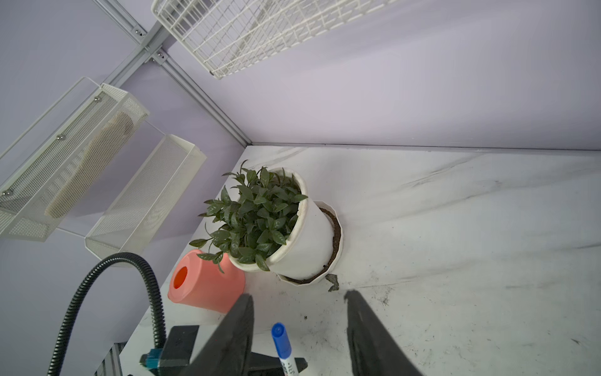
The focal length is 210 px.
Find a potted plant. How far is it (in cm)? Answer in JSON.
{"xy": [274, 234], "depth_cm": 28.3}
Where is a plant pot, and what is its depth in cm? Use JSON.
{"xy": [299, 260], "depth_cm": 32.6}
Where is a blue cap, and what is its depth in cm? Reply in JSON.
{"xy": [278, 331], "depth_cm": 19.3}
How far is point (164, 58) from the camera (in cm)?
60.9
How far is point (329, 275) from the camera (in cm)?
37.6
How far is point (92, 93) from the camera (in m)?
0.519
